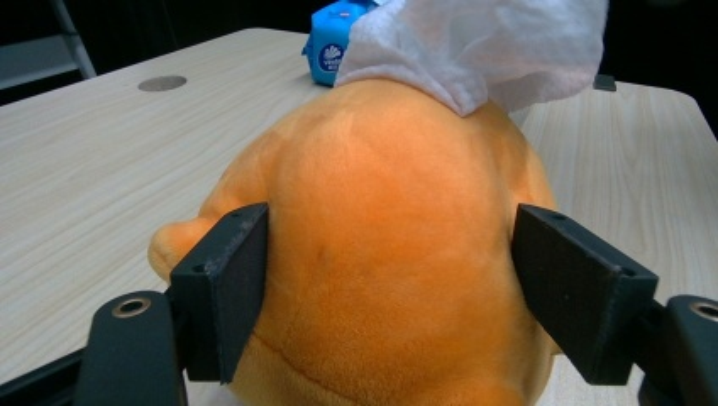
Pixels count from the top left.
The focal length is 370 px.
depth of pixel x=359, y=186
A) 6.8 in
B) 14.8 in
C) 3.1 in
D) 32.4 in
C
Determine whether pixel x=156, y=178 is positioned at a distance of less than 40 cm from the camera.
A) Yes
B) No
A
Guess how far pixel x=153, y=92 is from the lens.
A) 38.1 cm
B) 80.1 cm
A
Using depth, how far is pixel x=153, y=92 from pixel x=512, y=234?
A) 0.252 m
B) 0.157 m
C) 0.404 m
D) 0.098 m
C
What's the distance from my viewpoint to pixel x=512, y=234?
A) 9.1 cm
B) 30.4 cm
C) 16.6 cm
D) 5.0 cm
A
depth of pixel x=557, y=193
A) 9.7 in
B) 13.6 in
A
